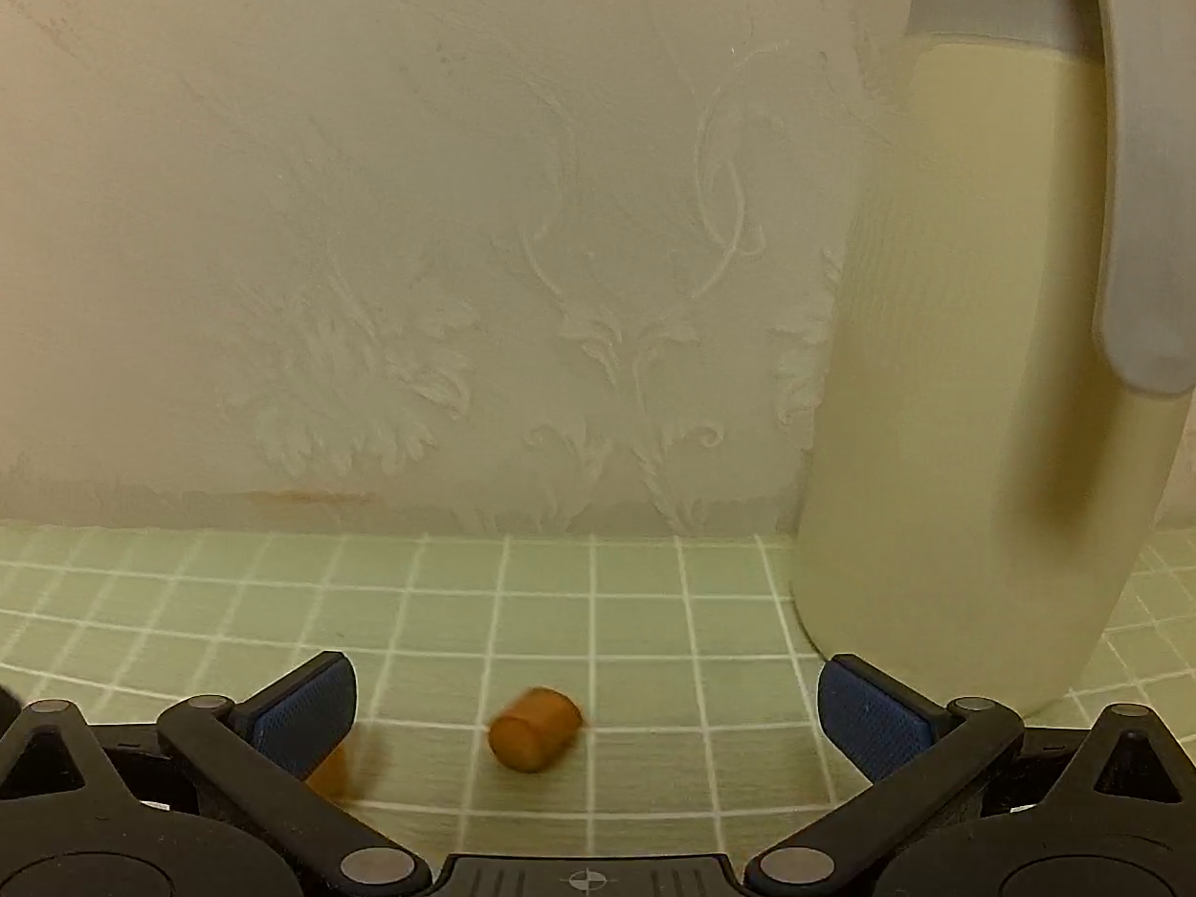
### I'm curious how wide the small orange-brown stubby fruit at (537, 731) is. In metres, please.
0.032 m

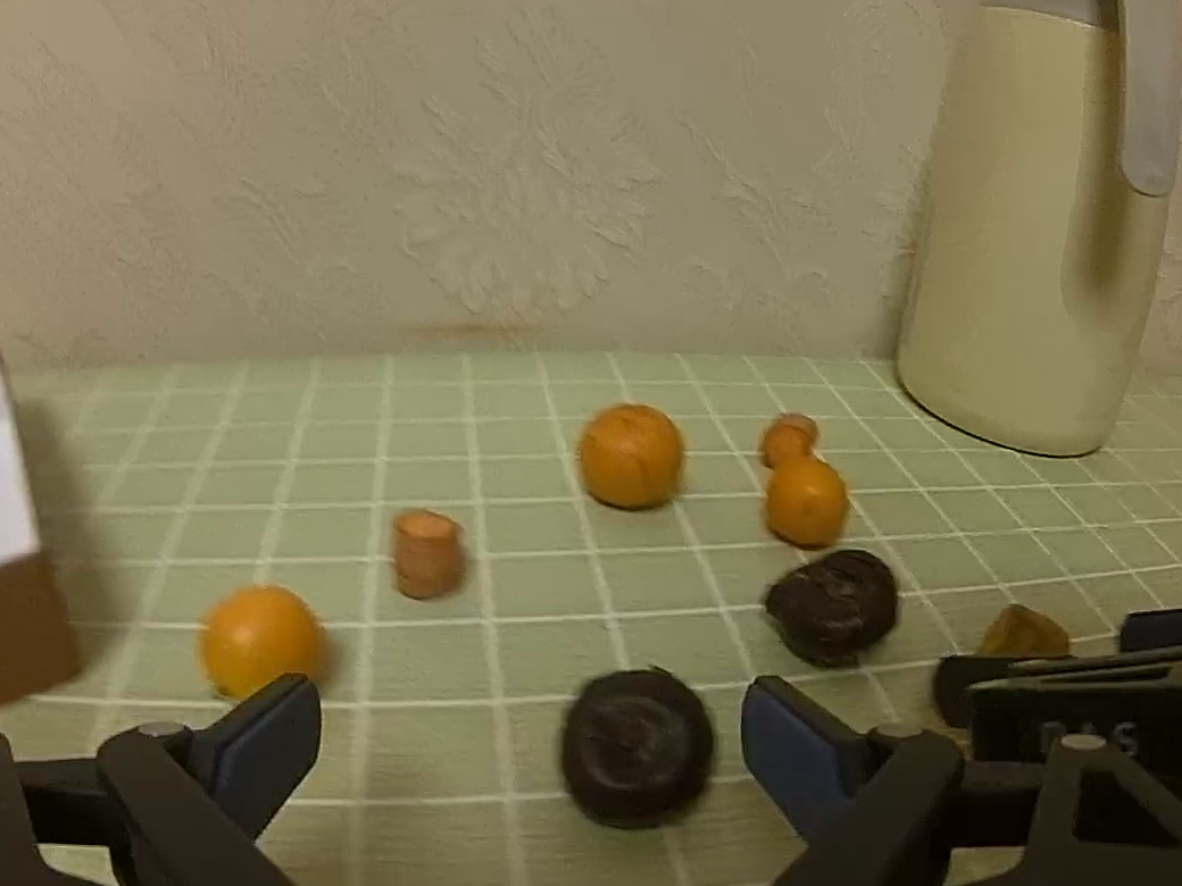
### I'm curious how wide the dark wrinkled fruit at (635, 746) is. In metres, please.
0.037 m

